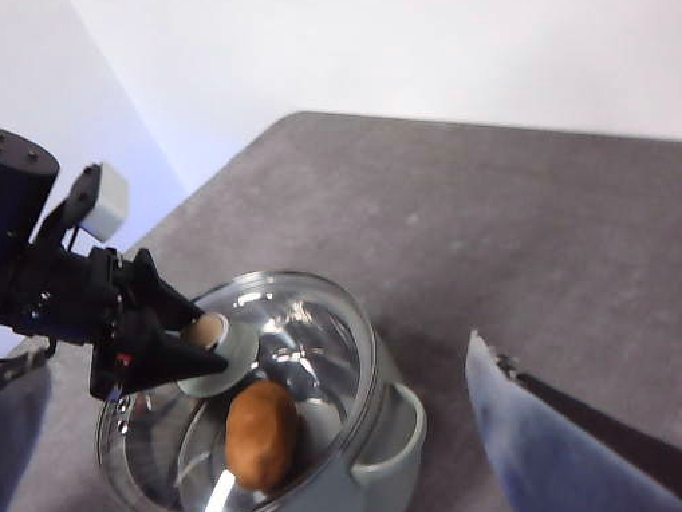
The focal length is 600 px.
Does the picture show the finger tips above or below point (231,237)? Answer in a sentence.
In the picture, the finger tips are below point (231,237).
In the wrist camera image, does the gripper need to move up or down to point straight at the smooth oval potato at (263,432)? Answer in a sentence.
In the wrist camera frame, the gripper points at the smooth oval potato at (263,432) by going down.
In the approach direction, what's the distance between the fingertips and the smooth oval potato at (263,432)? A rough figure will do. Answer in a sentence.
The smooth oval potato at (263,432) lies ahead of the gripper tips, along the gripper axis, by 243 mm.
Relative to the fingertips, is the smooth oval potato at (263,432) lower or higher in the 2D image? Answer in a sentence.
The smooth oval potato at (263,432) is lower in the 2D image.
